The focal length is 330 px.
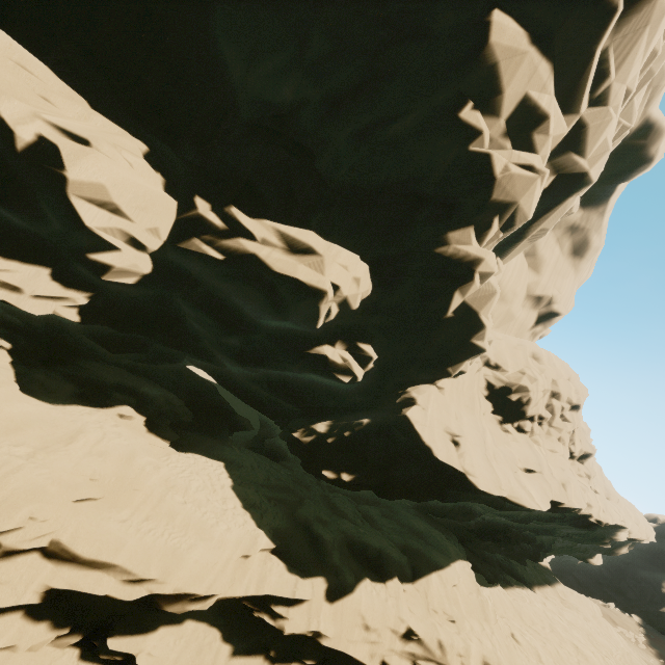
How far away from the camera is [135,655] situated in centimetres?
945

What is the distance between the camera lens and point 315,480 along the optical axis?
2030 centimetres

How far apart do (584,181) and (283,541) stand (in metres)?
21.4

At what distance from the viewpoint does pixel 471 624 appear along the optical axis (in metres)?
13.6

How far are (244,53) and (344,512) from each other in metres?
21.2

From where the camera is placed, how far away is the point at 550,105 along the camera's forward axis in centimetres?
1348

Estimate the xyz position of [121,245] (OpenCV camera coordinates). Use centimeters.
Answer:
(-679, -279, 1068)

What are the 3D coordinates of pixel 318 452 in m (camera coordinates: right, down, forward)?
(-0.64, 5.44, 15.06)

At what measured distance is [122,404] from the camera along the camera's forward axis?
44.6 ft

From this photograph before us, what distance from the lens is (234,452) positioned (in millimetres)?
17828

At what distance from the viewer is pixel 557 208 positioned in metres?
17.2

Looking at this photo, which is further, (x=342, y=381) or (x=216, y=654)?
(x=342, y=381)

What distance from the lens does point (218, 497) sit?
13625 mm

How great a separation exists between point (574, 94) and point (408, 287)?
10.4 m

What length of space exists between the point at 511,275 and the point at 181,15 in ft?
76.3

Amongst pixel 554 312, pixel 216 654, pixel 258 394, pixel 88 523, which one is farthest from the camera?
pixel 554 312

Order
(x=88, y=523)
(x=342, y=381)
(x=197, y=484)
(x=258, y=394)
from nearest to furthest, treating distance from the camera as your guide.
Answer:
(x=88, y=523) → (x=197, y=484) → (x=342, y=381) → (x=258, y=394)

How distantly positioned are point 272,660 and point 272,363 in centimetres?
1069

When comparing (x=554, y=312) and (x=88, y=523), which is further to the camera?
(x=554, y=312)

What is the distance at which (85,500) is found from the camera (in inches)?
381

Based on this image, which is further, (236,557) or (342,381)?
(342,381)

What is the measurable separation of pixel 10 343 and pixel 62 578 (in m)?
7.73

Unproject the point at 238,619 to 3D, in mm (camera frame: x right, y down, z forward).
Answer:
(-3232, 9876, 11430)
